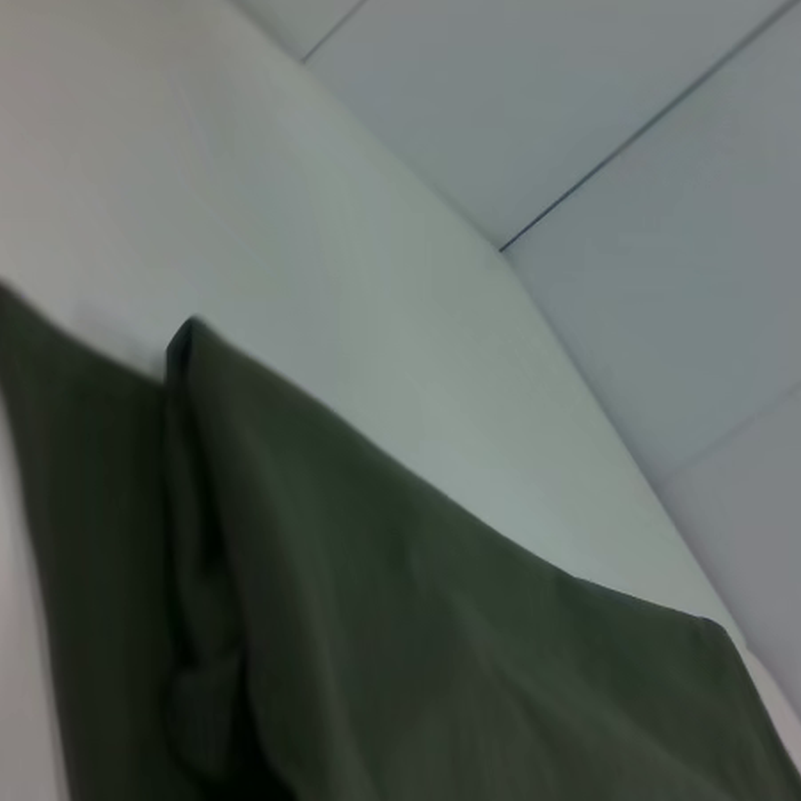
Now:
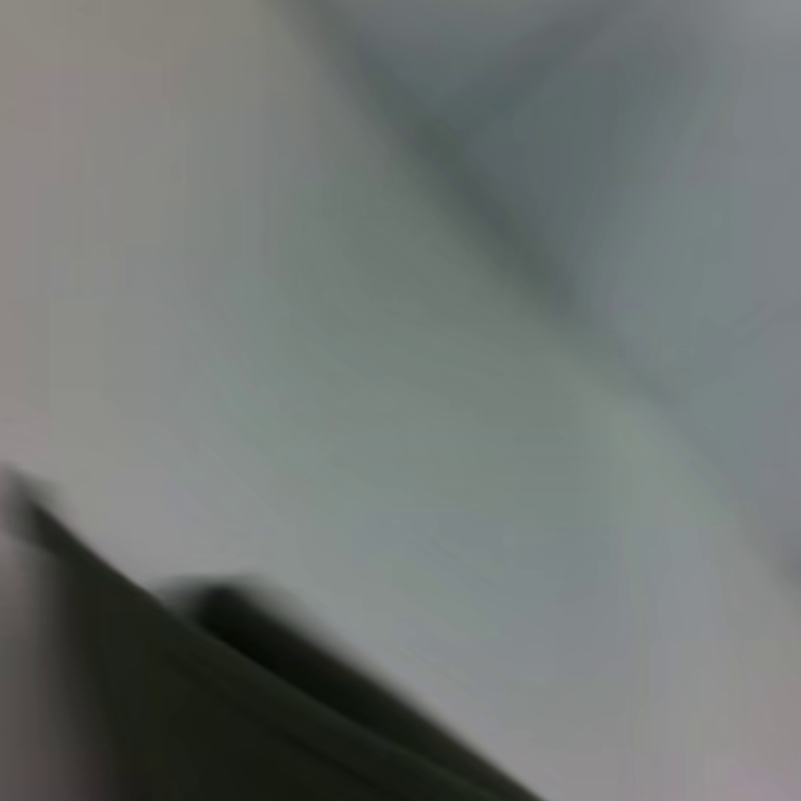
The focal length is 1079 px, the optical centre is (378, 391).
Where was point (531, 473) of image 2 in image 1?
[174, 98]
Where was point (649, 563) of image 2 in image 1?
[327, 210]
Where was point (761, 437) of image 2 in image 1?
[445, 97]
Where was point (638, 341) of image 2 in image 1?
out of view
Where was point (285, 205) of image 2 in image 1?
out of view
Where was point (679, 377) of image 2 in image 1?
[355, 29]
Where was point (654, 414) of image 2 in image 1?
[333, 77]
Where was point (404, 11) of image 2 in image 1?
out of view
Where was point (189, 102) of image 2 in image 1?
out of view
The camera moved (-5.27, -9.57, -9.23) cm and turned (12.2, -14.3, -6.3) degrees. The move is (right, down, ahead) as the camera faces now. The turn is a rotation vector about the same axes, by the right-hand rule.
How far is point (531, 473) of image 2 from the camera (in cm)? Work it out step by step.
In image 1: (174, 98)
Lens distortion: small
With the camera's turn undone = (174, 98) rotated by (-12.2, 14.3, 6.3) degrees = (468, 332)
Parallax in y = 332 − 473 = -141 px
Pixels from centre = 332 − 391 = -59 px
Depth = (focal length × move down − pixels from centre × move ahead) ÷ parallax = (1079 × (-9.57) − (-59) × (-9.23)) ÷ (-141) = (-10326.03 − 544.57) ÷ (-141) = -10870.6 ÷ (-141) = 77.1 cm
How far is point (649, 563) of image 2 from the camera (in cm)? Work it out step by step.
In image 1: (327, 210)
Lens distortion: small
With the camera's turn undone = (327, 210) rotated by (-12.2, 14.3, 6.3) degrees = (607, 451)
Parallax in y = 451 − 563 = -112 px
Pixels from centre = 451 − 391 = 60 px
Depth = (focal length × move down − pixels from centre × move ahead) ÷ parallax = (1079 × (-9.57) − 60 × (-9.23)) ÷ (-112) = (-10326.03 − (-553.8)) ÷ (-112) = -9772.23 ÷ (-112) = 87.3 cm
